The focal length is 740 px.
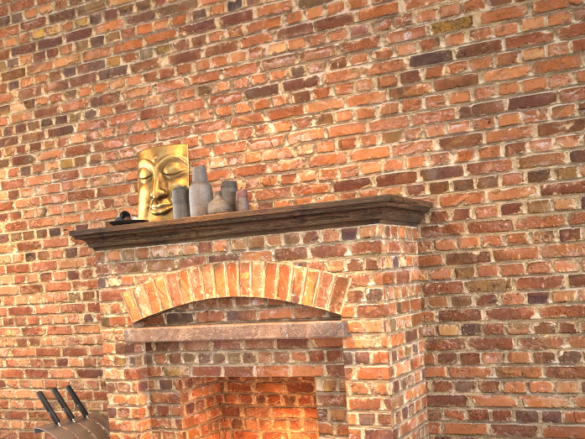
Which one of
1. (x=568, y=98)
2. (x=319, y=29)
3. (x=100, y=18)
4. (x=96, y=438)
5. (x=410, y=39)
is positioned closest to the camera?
(x=568, y=98)

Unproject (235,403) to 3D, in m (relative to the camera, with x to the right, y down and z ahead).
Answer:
(-0.36, 1.14, 4.55)

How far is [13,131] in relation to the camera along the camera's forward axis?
556 cm

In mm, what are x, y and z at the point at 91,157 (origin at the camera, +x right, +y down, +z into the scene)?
(-1355, -411, 5202)

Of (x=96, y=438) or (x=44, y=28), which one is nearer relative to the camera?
(x=96, y=438)

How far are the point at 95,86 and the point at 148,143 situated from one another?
59cm

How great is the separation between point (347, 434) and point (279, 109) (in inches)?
76.6

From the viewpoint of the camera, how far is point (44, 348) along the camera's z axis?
5.37 m

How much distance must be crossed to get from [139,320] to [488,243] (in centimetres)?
200

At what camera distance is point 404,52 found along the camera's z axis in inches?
164

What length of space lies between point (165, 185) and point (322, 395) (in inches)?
70.1

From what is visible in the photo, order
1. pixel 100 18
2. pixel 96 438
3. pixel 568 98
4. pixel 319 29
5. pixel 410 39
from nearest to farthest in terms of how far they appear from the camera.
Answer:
pixel 568 98, pixel 410 39, pixel 319 29, pixel 96 438, pixel 100 18

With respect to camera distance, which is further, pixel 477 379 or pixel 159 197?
pixel 159 197

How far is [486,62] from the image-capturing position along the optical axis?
3.94 metres

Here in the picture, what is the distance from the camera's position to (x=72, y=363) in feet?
17.2

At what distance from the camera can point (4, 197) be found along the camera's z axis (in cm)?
560

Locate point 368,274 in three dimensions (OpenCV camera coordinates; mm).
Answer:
(368, 269, 3612)

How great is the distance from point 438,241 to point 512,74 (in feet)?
3.04

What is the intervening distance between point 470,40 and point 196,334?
2120 mm

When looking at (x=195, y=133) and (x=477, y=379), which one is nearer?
(x=477, y=379)

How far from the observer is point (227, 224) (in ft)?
13.0

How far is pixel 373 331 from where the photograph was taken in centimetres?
358

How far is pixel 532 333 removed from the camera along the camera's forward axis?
12.3 feet
